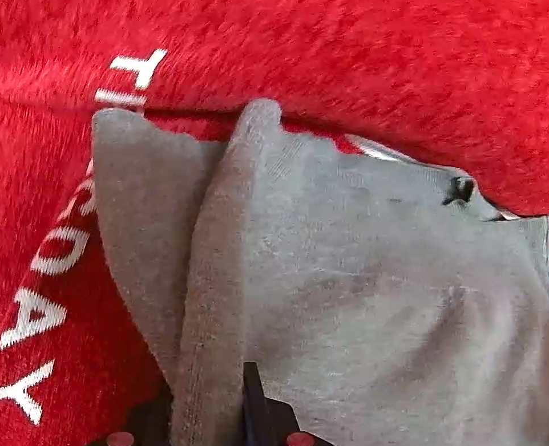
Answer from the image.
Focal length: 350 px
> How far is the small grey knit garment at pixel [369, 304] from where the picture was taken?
17.5 cm.
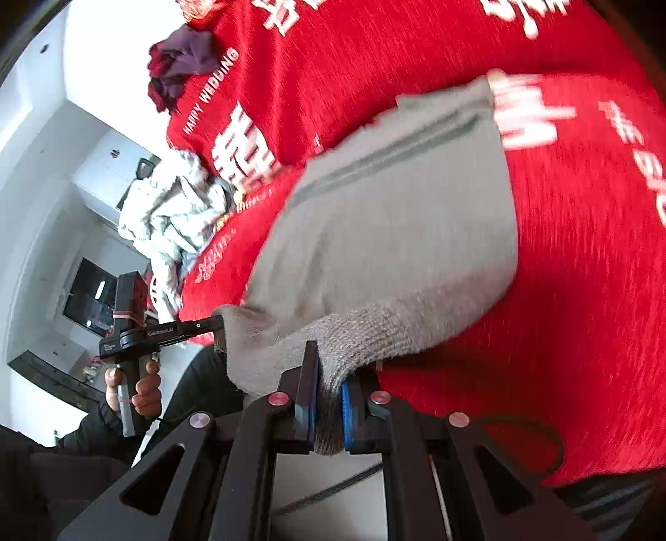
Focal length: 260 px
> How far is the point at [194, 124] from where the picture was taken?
72.0 cm.
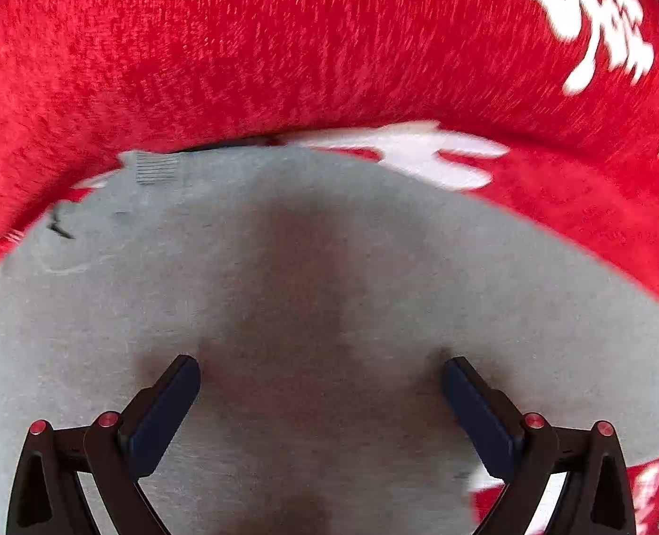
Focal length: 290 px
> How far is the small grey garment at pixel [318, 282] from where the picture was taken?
12.1 cm.
